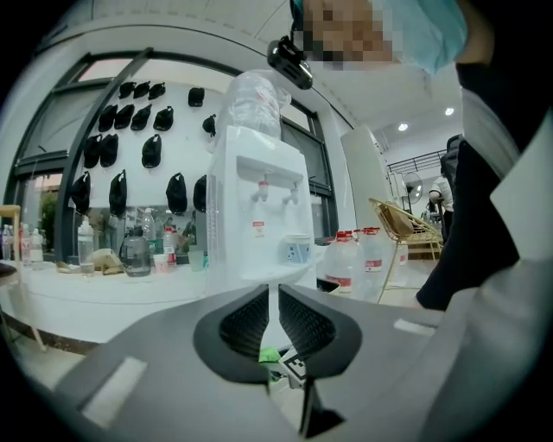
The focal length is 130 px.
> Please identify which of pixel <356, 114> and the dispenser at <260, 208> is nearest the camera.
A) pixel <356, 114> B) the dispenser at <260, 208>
B
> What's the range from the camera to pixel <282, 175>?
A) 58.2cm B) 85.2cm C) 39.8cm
C
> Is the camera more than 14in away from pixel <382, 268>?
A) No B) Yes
B
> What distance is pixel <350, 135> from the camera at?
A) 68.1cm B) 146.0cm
B
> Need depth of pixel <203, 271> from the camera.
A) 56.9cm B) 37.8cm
A
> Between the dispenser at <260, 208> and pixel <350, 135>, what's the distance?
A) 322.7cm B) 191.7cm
B
